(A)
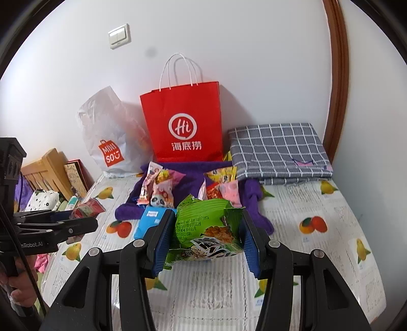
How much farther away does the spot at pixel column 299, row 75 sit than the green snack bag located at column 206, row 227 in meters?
About 0.308 metres
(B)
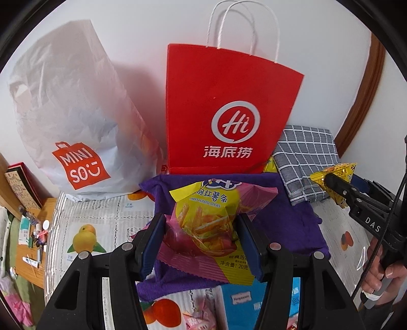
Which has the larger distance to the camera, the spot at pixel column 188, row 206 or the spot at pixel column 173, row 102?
The spot at pixel column 173, row 102
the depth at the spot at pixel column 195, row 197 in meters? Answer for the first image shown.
About 0.422 metres
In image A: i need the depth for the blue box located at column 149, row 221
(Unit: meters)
About 0.294 metres
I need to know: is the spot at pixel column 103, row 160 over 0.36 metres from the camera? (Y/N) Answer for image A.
Y
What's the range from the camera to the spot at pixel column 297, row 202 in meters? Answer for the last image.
About 0.299 metres
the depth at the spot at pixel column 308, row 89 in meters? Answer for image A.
About 0.426 metres
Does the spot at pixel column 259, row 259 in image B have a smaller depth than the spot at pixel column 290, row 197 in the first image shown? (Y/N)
Y
